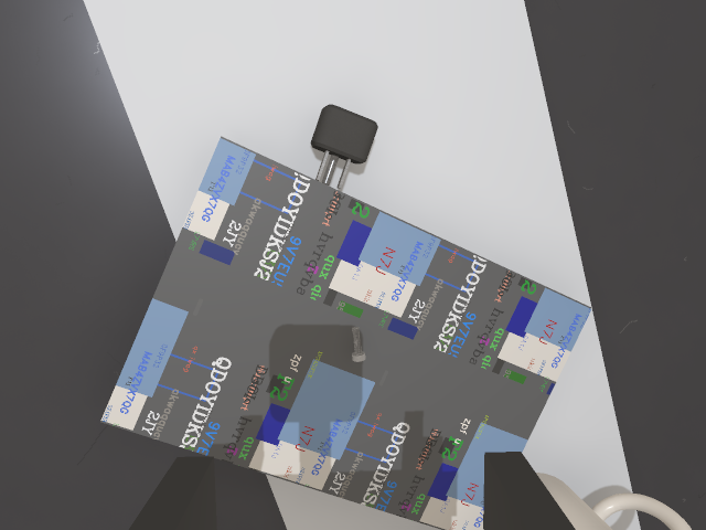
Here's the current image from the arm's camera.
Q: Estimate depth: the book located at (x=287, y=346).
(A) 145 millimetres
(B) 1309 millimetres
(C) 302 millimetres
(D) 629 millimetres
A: C
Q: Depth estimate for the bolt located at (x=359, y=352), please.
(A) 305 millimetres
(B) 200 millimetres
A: A
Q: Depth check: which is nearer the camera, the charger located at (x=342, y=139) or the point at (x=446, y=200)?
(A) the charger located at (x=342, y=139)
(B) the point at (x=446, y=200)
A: A
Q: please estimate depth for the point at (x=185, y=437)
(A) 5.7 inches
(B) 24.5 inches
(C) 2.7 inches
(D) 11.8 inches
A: D
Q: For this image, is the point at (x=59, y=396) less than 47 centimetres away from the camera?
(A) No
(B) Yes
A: B
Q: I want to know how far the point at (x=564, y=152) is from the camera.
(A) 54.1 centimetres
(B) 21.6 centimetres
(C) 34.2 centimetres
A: C
